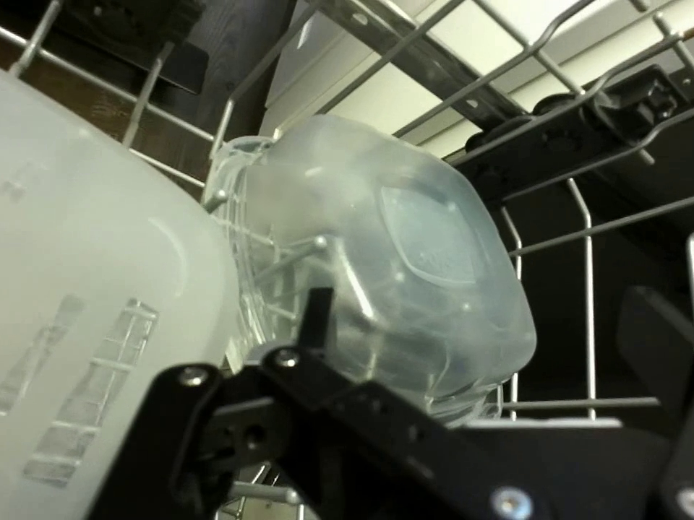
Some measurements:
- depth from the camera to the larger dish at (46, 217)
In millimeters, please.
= 145
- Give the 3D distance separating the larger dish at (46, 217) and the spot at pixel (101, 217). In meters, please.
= 0.013
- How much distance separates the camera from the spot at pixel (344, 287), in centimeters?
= 20.8
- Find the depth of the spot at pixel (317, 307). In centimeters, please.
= 14.3
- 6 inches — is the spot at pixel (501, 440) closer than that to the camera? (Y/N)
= Y.
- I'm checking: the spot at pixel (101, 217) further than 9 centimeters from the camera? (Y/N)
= Y.
